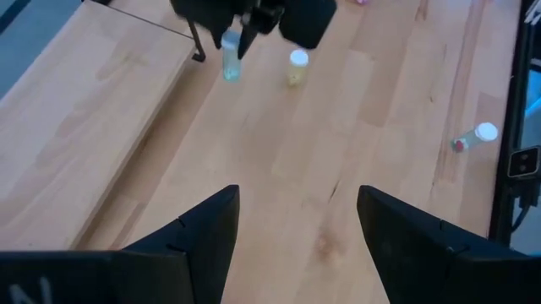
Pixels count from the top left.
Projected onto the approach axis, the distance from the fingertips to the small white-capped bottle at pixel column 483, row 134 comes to 266 millimetres.
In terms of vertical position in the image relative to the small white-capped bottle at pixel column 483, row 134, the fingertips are further down.
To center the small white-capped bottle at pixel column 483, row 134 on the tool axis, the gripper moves 281 millimetres to the right and 47 millimetres down.
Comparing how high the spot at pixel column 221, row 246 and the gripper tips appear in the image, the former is lower.
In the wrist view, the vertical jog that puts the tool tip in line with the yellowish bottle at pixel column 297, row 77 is 23 millimetres up.
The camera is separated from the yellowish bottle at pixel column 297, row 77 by 431 millimetres.
